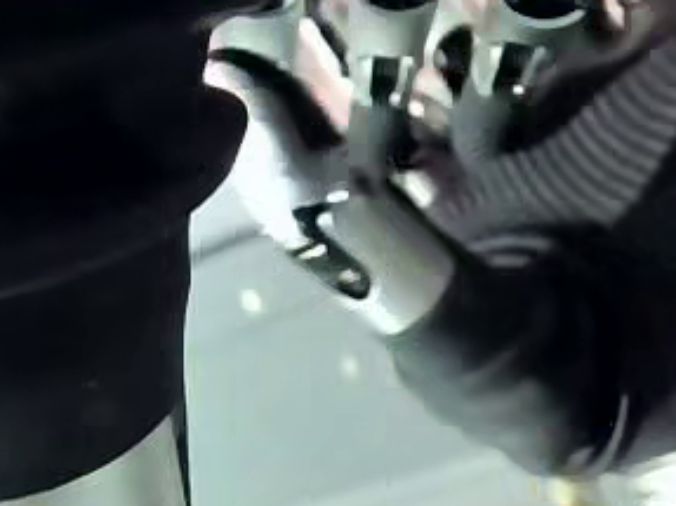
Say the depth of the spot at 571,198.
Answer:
222mm
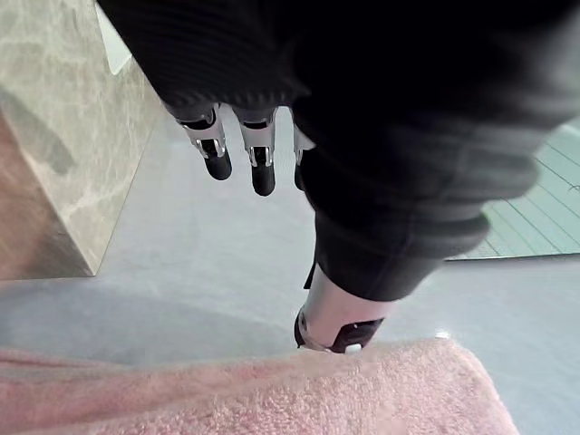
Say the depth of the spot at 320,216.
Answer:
74mm
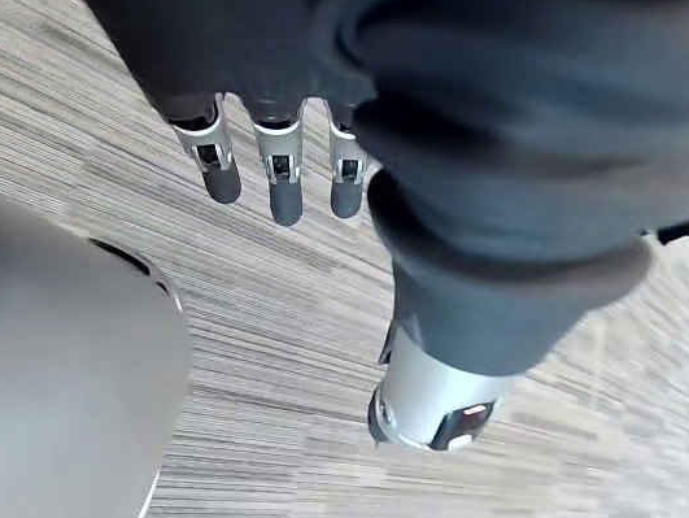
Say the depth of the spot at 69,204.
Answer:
410mm
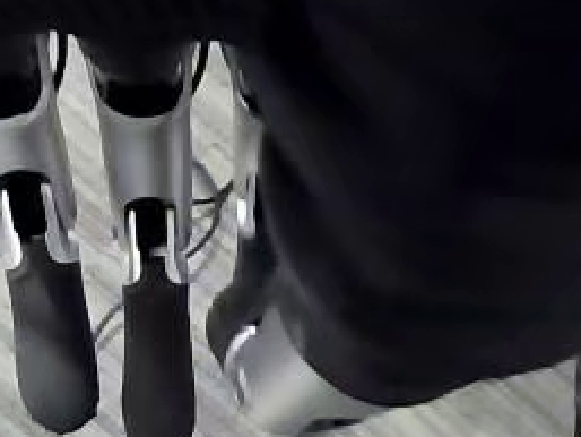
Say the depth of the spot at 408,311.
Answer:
90mm
